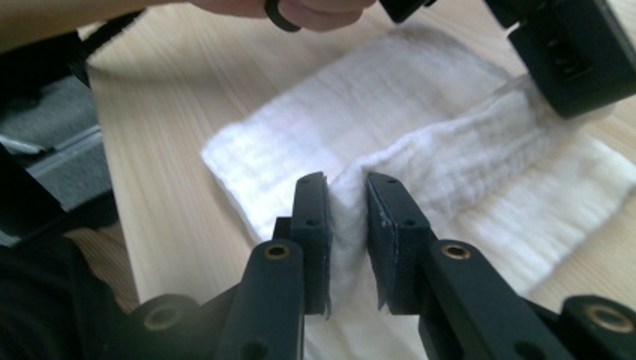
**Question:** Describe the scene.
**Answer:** A black gripper is pinching a white cloth that lies on a light wooden table. Another black device touches the cloth at the upper right, and part of a person's hand is visible at the top.

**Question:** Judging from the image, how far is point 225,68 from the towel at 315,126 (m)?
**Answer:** 0.087

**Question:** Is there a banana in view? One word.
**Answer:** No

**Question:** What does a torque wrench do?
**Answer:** It tightens a bolt or nut to a chosen amount of torque.

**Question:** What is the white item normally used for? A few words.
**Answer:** Wiping or drying things.

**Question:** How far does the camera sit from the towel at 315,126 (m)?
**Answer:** 0.180

